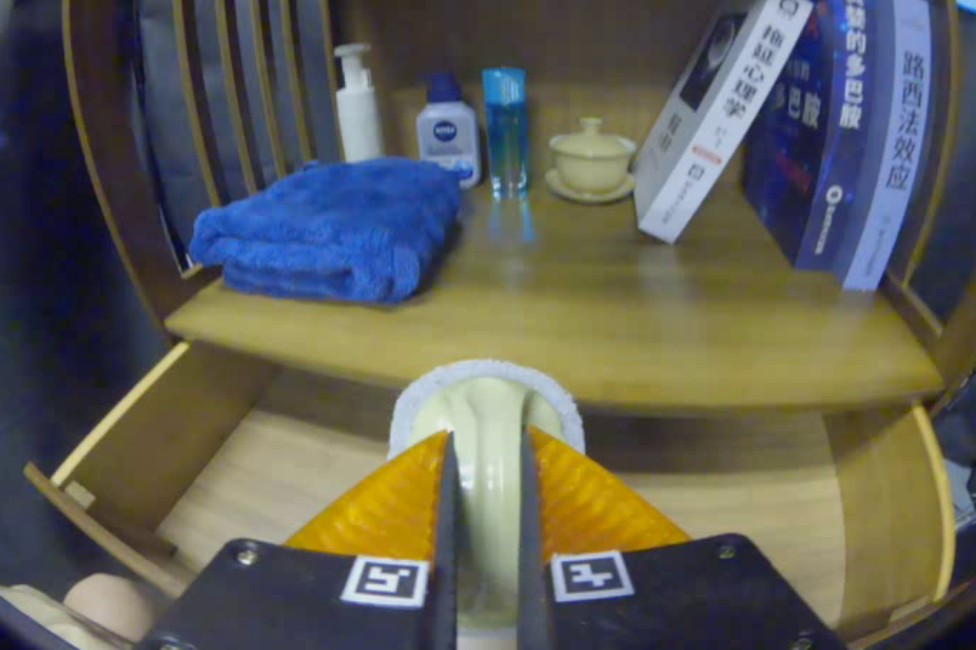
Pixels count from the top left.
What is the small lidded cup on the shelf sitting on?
A small matching saucer
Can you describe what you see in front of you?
A wooden cabinet has a shelf holding a folded cloth, some bottles, a lidded cup and a few books, with an open drawer below. My gripper's orange fingers are around a pale green handle attached to something with a whitish fuzzy edge, held over the drawer.
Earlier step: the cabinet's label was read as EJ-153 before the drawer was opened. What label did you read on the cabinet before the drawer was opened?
EJ-153
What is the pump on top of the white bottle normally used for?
It is pressed to dispense the liquid inside the bottle.
